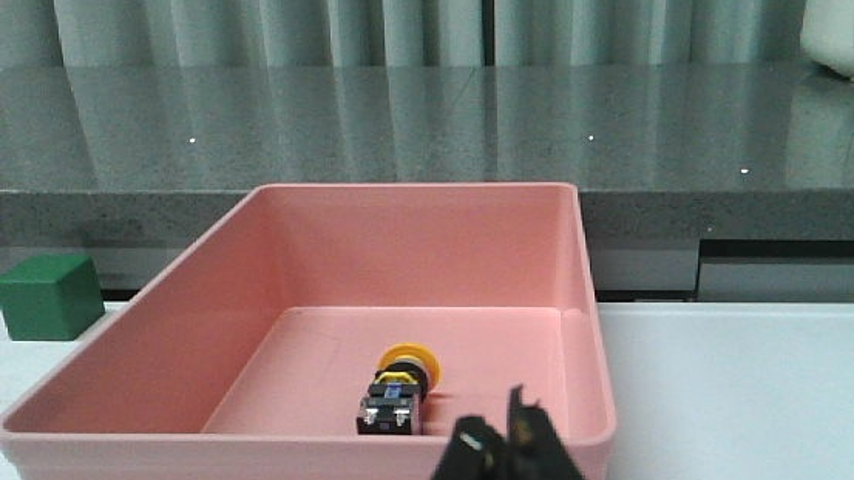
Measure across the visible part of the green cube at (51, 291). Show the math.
Physical size ~ 6.6 cm
Opposite edges: (50, 254), (54, 339)
Apparent size = sqrt((54 - 50)**2 + (339 - 254)**2) = 85 px
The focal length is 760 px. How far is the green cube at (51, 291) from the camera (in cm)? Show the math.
Distance = focal length * physical size / apparent size = 760 * 6.6 / 85 = 59.0 cm
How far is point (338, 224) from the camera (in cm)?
57.5
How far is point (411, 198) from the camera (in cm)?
56.6
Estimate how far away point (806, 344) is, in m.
0.543
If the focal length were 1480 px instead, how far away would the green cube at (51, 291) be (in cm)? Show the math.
Distance = focal length * physical size / apparent size = 1480 * 6.6 / 85 = 114.9 cm
